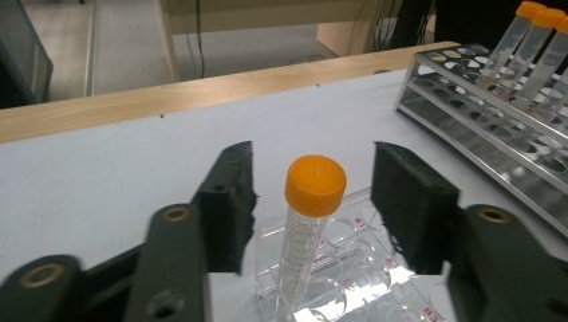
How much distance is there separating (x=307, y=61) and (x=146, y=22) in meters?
1.42

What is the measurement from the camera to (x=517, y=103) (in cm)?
24.7

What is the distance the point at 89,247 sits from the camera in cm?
20.1

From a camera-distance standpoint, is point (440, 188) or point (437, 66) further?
point (437, 66)

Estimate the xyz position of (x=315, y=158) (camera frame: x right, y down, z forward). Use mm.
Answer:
(11, -1, 106)

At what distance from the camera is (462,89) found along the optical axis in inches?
12.27

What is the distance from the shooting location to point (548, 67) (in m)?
0.27

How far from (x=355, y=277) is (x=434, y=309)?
36 mm

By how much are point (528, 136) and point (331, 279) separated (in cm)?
24.3

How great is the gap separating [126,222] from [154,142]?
0.09m

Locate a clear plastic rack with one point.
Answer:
[348, 273]

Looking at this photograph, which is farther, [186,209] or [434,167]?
[434,167]

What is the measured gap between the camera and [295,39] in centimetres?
228.5

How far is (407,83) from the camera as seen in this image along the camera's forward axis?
327mm

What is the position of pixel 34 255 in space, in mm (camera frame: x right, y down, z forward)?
(-168, 64, 194)

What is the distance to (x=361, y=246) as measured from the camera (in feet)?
0.46

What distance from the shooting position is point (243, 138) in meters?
0.30

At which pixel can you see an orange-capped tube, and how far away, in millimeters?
(312, 201), 96 millimeters

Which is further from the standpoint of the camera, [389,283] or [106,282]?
[389,283]
